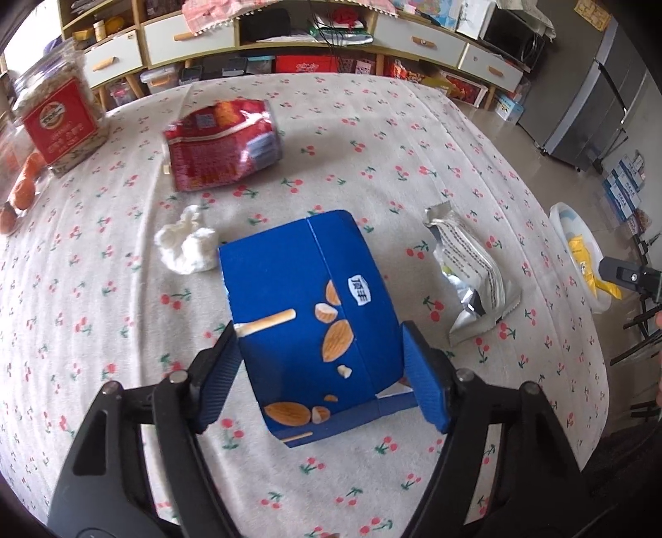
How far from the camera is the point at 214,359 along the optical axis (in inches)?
3.24

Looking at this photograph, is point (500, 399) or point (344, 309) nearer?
point (500, 399)

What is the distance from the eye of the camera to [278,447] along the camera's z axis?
10.1cm

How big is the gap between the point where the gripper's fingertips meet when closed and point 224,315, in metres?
0.053

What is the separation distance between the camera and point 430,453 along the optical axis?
10.2 cm

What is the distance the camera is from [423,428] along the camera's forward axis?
0.110 m

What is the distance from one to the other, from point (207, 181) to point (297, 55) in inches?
41.44

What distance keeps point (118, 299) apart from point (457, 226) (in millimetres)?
221

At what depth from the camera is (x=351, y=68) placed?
0.948 metres

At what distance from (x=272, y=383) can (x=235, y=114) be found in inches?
6.64

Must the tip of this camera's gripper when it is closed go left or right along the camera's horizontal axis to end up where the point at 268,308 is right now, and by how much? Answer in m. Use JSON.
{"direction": "left", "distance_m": 0.022}

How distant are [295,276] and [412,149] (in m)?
0.185

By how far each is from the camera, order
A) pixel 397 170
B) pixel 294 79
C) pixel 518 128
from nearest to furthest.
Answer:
pixel 397 170 < pixel 294 79 < pixel 518 128

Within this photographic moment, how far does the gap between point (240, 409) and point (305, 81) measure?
1.125ft

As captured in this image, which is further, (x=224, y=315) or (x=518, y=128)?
(x=518, y=128)

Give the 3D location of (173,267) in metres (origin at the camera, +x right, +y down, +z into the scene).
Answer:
(-0.084, 0.004, 0.129)

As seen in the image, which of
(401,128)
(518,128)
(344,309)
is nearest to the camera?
(344,309)

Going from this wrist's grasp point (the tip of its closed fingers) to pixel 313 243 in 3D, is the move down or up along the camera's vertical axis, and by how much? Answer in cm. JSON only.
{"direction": "up", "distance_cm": 4.3}

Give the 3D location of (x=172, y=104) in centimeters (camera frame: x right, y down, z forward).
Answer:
(-17.5, -18.4, 22.1)

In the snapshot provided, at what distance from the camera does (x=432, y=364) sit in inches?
3.08

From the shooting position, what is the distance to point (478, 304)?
118 mm

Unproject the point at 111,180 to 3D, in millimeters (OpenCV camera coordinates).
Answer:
(-187, -72, 163)

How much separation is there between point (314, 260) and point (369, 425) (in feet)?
0.297

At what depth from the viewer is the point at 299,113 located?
0.227 metres

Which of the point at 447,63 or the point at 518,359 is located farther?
the point at 447,63

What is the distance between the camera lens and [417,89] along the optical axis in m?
0.298

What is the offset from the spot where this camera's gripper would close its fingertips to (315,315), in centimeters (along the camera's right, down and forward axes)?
(-0.2, -1.2, -2.7)
